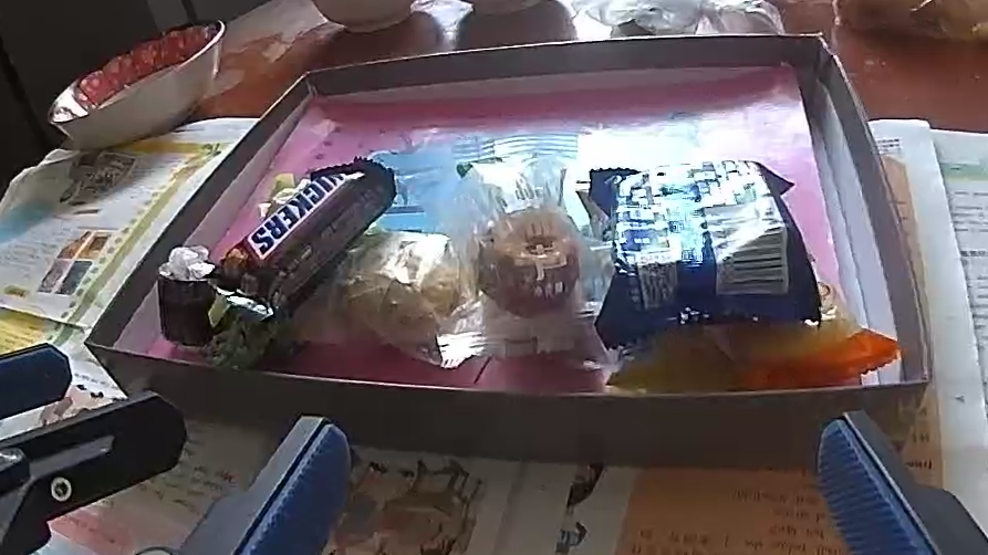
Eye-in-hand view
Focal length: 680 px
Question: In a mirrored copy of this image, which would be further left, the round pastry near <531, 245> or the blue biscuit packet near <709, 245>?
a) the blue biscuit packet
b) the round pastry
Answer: a) the blue biscuit packet

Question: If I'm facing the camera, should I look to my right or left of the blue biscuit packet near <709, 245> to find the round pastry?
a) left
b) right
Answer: b) right

